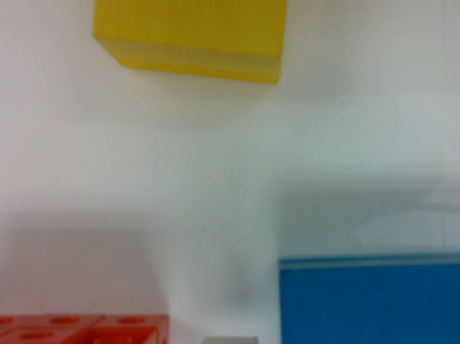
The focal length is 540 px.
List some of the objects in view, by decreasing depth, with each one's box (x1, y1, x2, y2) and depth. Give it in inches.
- red cube block: [25, 314, 103, 330], 6.1 in
- red cube block: [0, 316, 34, 335], 6.0 in
- yellow block: [92, 0, 286, 83], 5.4 in

